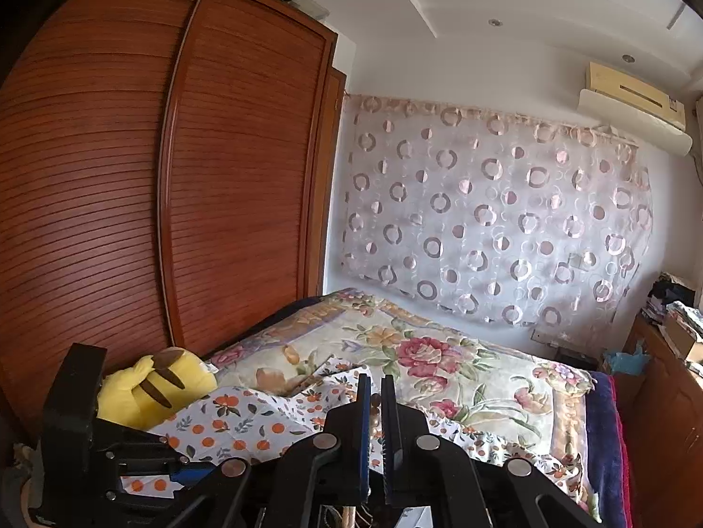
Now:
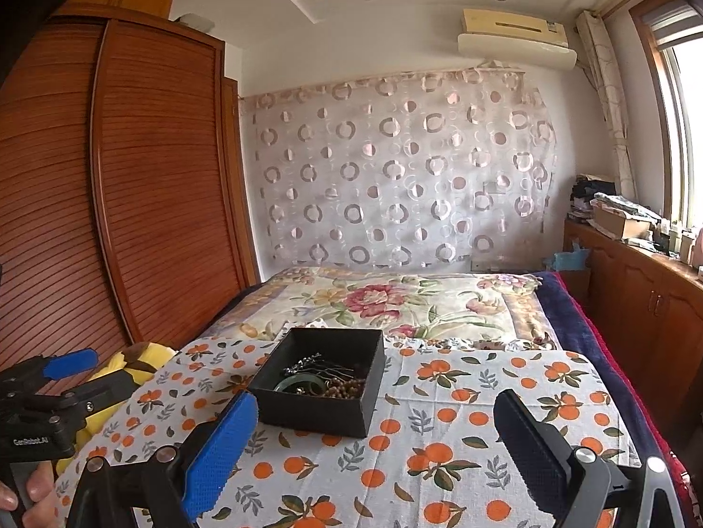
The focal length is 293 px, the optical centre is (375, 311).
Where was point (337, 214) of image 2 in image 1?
[416, 242]
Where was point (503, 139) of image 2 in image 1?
[601, 215]
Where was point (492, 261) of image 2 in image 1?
[554, 337]
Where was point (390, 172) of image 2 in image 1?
[481, 216]
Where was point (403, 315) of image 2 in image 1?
[450, 386]
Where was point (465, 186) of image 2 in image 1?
[551, 253]
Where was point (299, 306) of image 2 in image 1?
[350, 340]
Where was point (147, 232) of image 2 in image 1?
[210, 223]
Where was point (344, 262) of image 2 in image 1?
[410, 292]
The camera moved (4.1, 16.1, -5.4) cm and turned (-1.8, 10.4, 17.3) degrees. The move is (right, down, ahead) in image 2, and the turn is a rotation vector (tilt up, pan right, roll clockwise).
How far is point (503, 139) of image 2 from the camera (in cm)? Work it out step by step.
Same point in image 1: (601, 215)
Lens distortion: too large to triangulate
Depth: about 164.7 cm
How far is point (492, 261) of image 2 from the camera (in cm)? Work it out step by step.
Same point in image 1: (554, 337)
Lens distortion: too large to triangulate
Depth: about 205.1 cm
